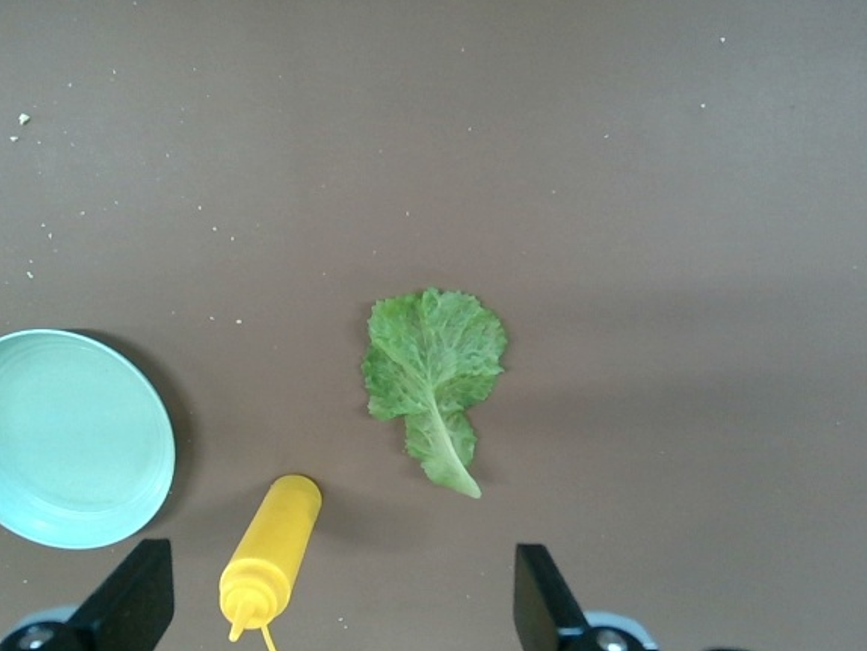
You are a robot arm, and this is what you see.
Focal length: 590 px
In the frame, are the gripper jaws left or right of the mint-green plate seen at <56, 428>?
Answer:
Right.
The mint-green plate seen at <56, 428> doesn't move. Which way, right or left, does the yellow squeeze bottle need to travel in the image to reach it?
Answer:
Left.
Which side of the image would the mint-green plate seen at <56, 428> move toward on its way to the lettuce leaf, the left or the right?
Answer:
Right.
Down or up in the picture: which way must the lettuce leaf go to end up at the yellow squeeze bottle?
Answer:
Down.
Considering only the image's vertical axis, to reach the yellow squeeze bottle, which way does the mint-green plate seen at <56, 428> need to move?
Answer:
Down.
